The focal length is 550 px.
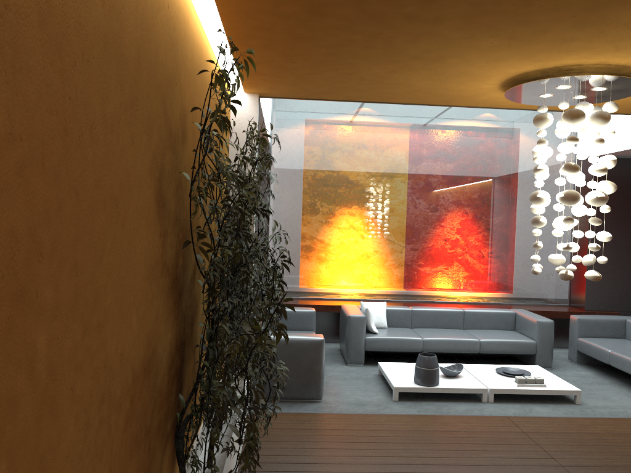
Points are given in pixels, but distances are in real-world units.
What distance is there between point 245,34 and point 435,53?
127 centimetres

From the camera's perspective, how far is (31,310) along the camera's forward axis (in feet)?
3.86

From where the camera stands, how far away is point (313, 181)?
8714mm

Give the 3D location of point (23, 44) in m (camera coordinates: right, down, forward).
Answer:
(-0.59, -0.39, 1.10)

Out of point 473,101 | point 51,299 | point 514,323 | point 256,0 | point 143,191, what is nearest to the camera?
point 51,299

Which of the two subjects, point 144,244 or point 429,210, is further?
point 429,210

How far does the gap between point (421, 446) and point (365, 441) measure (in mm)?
459

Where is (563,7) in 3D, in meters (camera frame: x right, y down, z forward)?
(1.29, -1.19, 2.83)

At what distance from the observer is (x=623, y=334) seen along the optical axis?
7540 millimetres

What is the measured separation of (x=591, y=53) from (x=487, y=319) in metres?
4.92

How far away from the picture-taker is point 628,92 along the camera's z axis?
13.8 feet

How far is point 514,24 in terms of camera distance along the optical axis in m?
3.09

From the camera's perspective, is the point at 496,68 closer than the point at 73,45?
No

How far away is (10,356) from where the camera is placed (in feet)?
3.59

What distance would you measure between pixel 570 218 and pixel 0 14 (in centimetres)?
389

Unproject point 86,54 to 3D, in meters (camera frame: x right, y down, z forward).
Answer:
(-0.61, -0.48, 1.45)

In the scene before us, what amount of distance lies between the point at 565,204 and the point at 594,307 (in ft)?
17.5

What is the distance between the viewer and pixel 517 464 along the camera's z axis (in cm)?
425

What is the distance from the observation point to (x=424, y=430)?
490cm

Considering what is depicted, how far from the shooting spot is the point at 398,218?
881cm

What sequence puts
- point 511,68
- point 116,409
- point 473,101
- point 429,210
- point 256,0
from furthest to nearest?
point 429,210
point 473,101
point 511,68
point 256,0
point 116,409

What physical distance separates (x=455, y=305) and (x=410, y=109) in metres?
3.21

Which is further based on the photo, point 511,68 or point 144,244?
point 511,68
